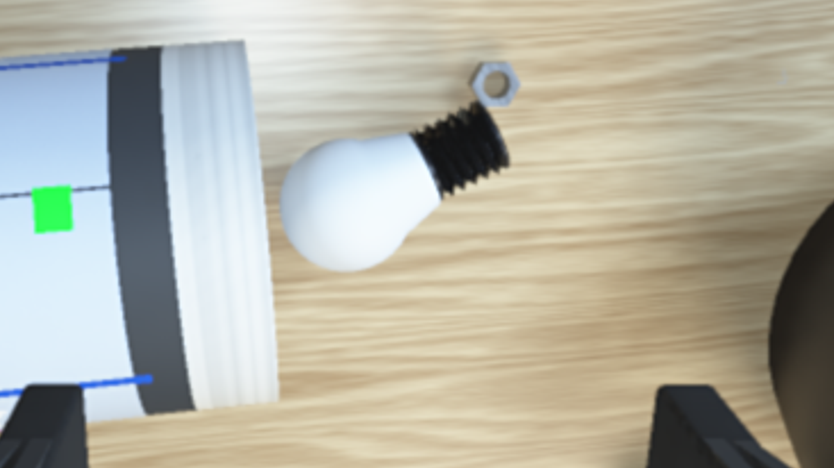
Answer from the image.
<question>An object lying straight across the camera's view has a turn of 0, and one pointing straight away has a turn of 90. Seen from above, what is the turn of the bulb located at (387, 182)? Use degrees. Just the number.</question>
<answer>24</answer>
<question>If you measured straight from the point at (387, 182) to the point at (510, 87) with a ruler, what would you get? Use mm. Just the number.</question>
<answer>40</answer>
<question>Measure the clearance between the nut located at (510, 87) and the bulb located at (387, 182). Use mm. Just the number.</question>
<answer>3</answer>
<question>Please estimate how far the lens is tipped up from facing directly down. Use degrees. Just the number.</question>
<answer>19</answer>
